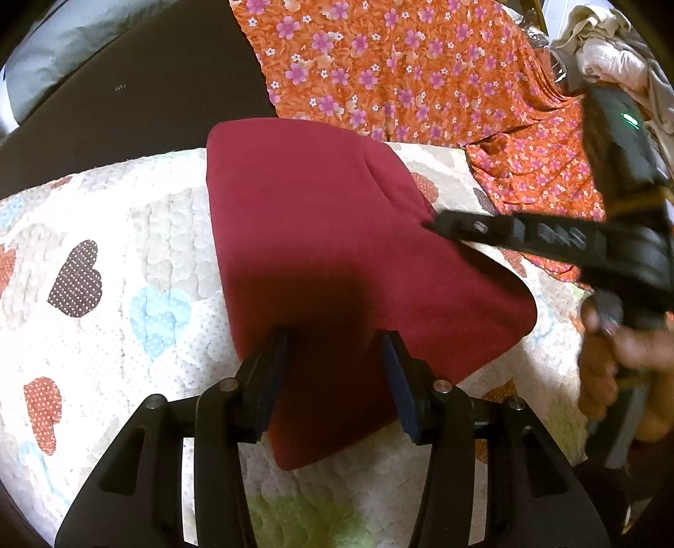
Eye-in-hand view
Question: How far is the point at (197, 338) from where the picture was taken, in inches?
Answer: Estimated at 6.0 in.

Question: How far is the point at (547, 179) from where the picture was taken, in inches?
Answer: Estimated at 15.6 in.

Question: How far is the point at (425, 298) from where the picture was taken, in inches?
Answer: Estimated at 5.8 in.

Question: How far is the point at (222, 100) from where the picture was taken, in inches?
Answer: Estimated at 10.7 in.

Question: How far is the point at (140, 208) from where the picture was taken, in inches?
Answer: Estimated at 7.8 in.

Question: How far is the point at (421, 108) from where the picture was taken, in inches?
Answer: Estimated at 15.4 in.

